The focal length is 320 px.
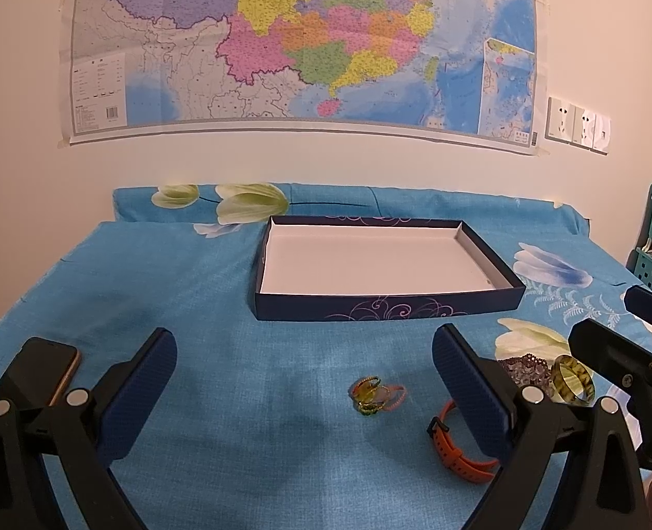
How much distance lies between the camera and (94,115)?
423mm

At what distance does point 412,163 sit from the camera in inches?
20.72

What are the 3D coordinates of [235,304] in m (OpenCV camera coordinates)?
(-0.092, 0.042, 0.314)

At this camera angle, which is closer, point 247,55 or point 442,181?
point 247,55

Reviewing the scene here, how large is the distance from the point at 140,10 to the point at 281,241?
0.478 m

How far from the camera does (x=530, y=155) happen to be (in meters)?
0.527

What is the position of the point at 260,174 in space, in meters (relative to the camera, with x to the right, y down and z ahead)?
(-0.111, -0.153, 0.515)

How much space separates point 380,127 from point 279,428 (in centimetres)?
46.6

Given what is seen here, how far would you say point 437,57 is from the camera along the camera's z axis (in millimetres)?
429

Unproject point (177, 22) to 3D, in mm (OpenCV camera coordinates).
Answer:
(-239, -395, 365)

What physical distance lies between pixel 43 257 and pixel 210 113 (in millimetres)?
573

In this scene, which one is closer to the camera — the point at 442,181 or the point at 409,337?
the point at 409,337

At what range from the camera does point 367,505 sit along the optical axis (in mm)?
154

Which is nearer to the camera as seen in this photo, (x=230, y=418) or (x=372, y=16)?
(x=230, y=418)

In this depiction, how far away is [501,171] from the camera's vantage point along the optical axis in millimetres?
542

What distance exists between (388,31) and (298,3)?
0.501ft

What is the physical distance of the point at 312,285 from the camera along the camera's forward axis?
35.4 cm

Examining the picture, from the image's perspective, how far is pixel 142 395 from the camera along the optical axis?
7.6cm

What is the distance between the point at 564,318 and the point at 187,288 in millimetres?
450

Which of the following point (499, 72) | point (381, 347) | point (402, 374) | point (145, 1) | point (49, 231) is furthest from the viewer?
point (49, 231)

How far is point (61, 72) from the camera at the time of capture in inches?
14.32

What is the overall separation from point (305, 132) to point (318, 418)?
42.8cm

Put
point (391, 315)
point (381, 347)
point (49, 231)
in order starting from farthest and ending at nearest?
point (49, 231), point (391, 315), point (381, 347)
